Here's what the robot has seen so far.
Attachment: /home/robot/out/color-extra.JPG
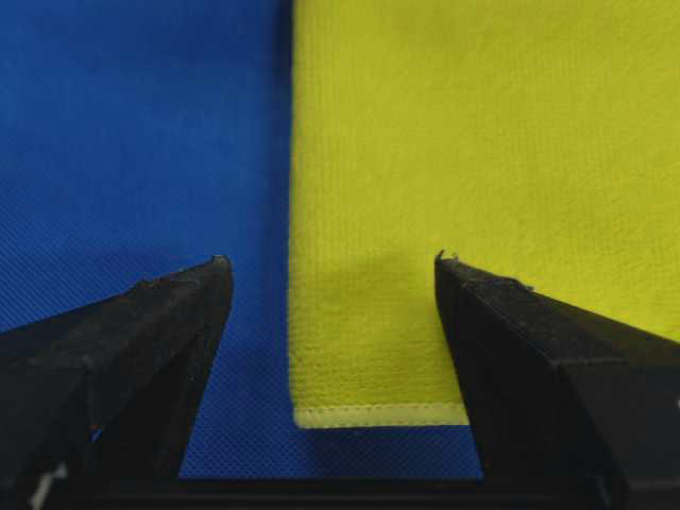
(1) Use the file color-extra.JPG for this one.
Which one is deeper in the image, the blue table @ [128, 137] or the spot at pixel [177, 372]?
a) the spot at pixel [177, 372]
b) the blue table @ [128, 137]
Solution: b) the blue table @ [128, 137]
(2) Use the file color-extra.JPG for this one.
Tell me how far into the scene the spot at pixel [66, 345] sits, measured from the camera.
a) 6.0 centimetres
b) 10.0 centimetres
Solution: b) 10.0 centimetres
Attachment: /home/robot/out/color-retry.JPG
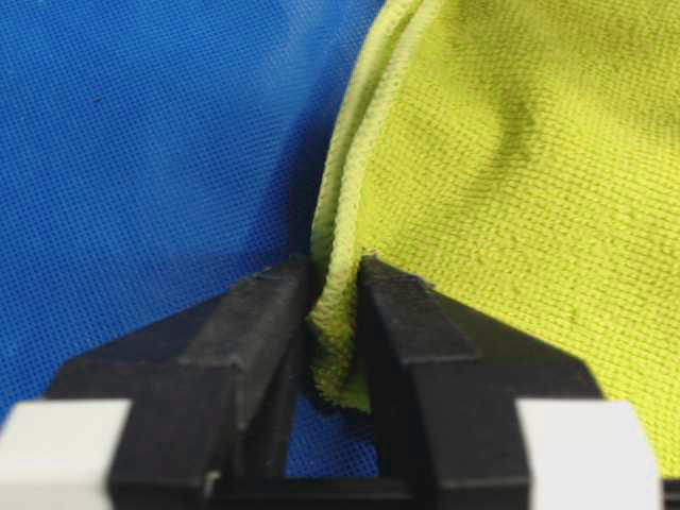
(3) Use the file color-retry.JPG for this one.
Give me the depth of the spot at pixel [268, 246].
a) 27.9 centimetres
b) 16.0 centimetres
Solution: b) 16.0 centimetres
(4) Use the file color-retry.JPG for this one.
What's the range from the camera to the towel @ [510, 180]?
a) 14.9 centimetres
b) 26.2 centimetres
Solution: a) 14.9 centimetres
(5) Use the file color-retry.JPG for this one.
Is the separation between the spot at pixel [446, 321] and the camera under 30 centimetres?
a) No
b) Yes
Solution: b) Yes
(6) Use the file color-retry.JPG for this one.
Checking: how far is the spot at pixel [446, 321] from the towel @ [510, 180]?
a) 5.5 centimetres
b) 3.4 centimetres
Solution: a) 5.5 centimetres
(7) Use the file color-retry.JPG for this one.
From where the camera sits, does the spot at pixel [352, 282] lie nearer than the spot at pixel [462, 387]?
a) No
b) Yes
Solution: a) No
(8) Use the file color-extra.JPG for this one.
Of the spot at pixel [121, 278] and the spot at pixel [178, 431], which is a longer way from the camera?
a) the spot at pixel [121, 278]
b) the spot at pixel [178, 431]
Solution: a) the spot at pixel [121, 278]
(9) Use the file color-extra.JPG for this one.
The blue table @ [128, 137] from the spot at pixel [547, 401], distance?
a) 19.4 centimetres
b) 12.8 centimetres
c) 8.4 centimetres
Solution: b) 12.8 centimetres
